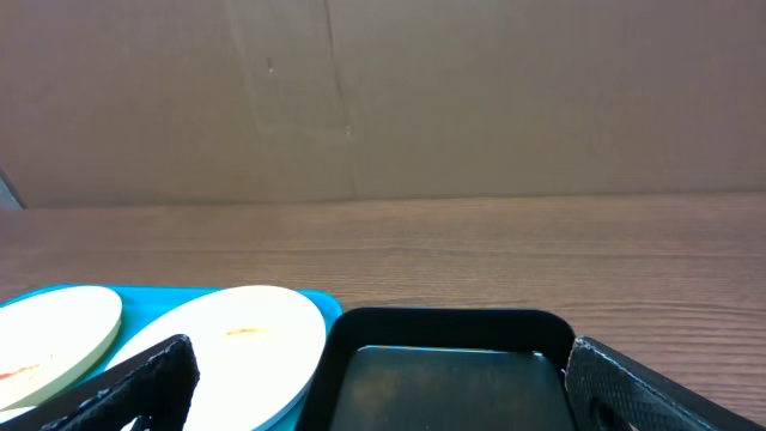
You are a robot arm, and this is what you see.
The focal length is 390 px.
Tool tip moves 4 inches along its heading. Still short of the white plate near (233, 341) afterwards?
Yes.

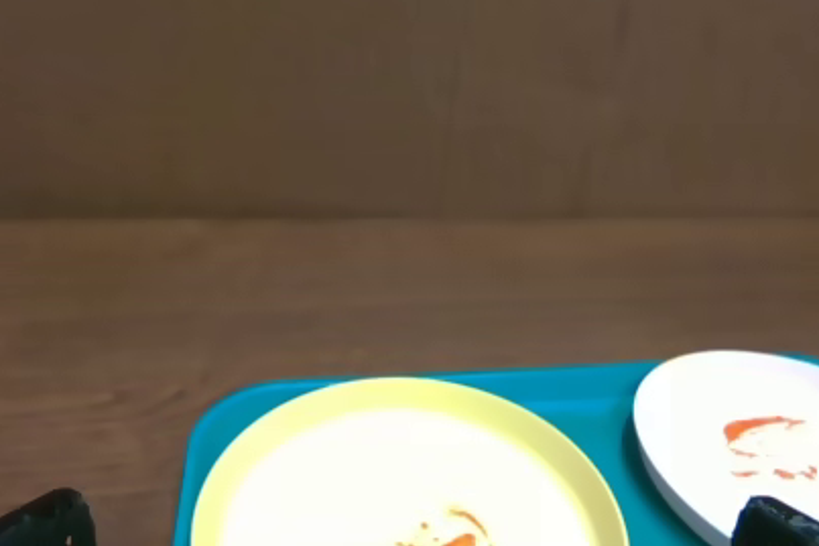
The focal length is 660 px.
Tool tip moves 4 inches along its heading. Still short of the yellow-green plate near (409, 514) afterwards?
Yes.

